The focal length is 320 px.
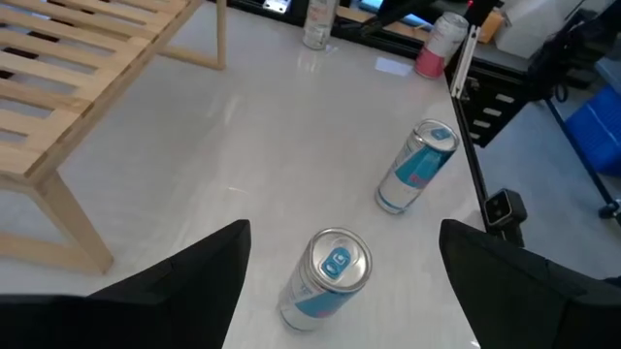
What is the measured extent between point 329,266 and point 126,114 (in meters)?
0.381

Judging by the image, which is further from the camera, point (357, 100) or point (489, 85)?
point (489, 85)

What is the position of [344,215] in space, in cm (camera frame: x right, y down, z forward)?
(4.2, 5.1, 42.1)

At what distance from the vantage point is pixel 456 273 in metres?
0.094

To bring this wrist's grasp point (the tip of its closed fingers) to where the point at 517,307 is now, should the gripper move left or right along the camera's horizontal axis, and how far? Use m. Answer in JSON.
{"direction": "right", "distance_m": 0.035}

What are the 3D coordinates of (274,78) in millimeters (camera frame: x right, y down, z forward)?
(-71, -181, 569)

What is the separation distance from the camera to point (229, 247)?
87 mm

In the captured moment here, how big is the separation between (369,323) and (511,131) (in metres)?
2.497

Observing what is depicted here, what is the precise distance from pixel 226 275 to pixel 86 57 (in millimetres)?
260

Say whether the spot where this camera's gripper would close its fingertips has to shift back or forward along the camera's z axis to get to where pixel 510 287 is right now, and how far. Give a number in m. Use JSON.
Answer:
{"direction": "back", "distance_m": 0.038}

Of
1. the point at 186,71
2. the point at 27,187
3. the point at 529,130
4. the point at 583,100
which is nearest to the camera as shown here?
the point at 27,187

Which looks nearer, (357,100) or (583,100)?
(357,100)

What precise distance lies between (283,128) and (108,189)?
25.1 centimetres

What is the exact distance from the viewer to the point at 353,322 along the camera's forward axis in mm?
339

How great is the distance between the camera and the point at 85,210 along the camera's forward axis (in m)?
0.345

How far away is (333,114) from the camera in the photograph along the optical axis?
0.543m

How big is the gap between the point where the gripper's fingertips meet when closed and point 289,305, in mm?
205

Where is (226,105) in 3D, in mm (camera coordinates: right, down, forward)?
(-138, -115, 498)

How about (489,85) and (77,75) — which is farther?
(489,85)

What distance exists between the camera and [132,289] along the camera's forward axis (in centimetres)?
6.1

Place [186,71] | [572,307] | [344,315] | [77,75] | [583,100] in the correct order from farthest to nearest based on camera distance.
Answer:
[583,100] > [186,71] > [344,315] > [77,75] > [572,307]

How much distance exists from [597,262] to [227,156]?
2147 millimetres

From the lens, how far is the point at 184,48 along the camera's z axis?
548 millimetres

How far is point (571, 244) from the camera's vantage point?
1732 mm

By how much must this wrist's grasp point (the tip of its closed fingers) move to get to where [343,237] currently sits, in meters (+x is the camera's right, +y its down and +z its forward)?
(0.013, 0.028, 0.134)

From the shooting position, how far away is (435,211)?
0.462 m

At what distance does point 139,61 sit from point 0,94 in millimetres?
96
